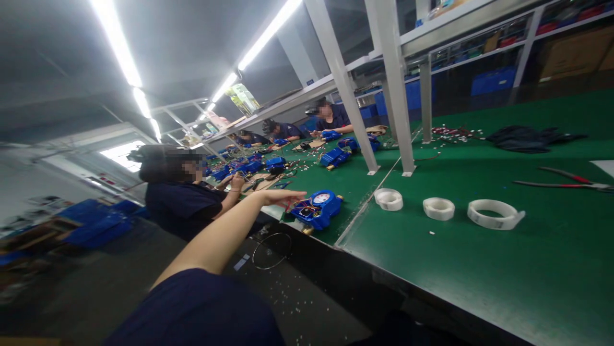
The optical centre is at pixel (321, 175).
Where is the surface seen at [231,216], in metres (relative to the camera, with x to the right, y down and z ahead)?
(-0.195, 0.117, 0.324)

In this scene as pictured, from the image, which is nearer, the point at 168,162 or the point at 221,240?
the point at 221,240

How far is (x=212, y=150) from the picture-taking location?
2609 millimetres

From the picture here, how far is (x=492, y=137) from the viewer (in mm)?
591

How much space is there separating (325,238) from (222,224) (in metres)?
0.272

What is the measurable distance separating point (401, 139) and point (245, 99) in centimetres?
85.2

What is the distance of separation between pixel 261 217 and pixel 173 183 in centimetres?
58.6

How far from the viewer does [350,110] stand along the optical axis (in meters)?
0.483

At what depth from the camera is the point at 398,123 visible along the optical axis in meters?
0.449

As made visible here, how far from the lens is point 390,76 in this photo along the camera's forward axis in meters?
0.368

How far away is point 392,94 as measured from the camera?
1.295ft

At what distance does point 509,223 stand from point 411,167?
31.6cm

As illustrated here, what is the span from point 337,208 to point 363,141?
13.08 inches

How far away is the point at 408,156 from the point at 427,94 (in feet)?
1.220

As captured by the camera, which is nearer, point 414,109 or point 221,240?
point 221,240

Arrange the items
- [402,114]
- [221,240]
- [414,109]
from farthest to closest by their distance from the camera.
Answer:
[414,109]
[402,114]
[221,240]

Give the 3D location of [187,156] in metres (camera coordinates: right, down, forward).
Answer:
(-0.744, -0.142, 0.832)

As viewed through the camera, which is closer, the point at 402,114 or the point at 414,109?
the point at 402,114

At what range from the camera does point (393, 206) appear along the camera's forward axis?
42.1cm

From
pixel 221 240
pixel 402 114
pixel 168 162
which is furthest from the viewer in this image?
pixel 168 162

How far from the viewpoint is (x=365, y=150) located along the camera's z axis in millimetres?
583

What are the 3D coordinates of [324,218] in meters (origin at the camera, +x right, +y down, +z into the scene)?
(0.010, 0.156, 0.411)

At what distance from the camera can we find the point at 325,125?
63.19 inches
